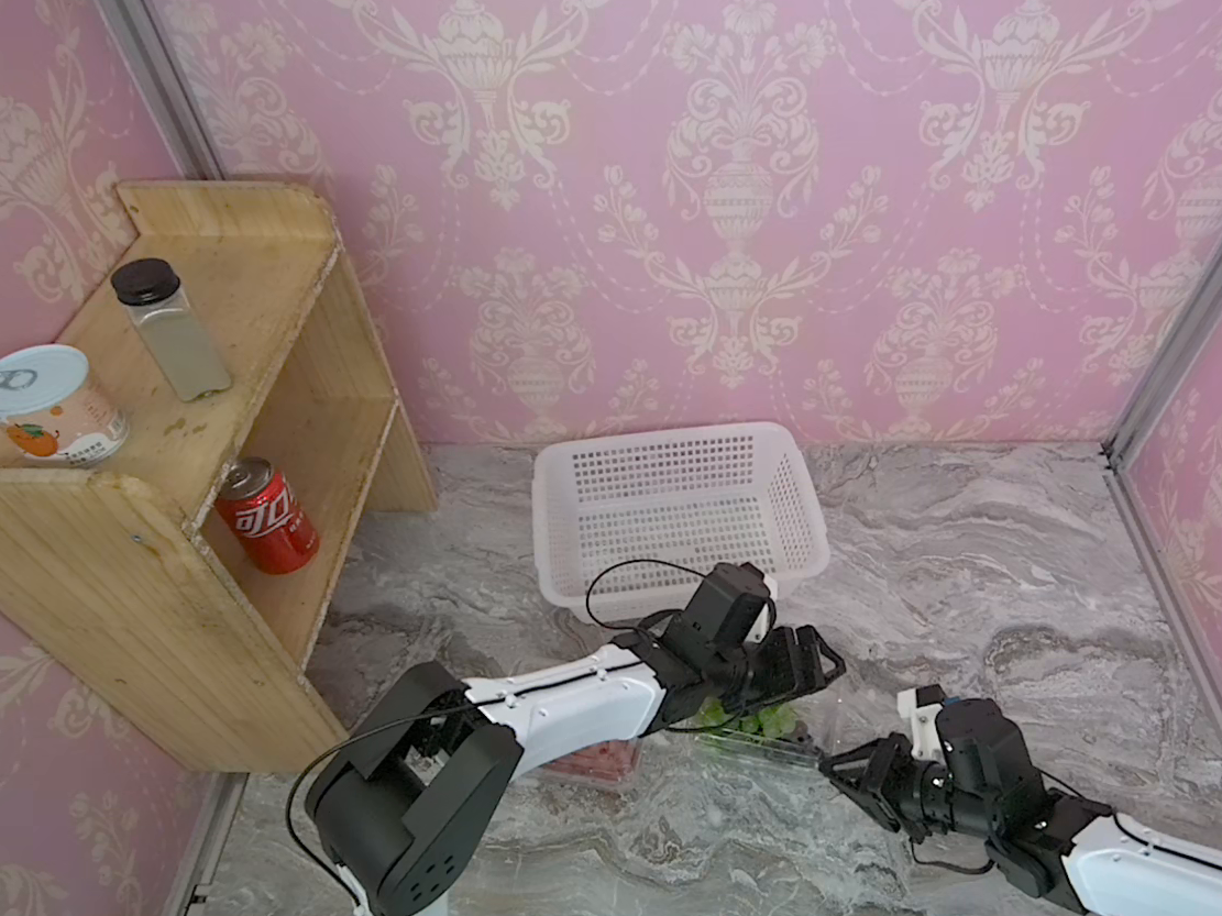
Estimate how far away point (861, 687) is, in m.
0.98
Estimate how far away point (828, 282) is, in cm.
103.8
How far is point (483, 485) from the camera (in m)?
1.19
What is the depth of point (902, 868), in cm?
84.8
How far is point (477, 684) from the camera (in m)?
0.53
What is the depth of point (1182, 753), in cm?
92.2
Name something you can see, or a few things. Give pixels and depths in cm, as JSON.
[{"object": "red grape bunch", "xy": [612, 759], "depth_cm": 85.9}, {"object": "green grape bunch", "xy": [774, 723], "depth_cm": 89.4}, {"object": "clear plastic clamshell container", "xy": [606, 750], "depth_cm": 86.5}, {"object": "red cola can", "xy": [278, 536], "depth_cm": 77.3}, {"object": "white plastic basket", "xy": [620, 521], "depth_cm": 113.7}]
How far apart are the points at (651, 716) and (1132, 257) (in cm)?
84.6
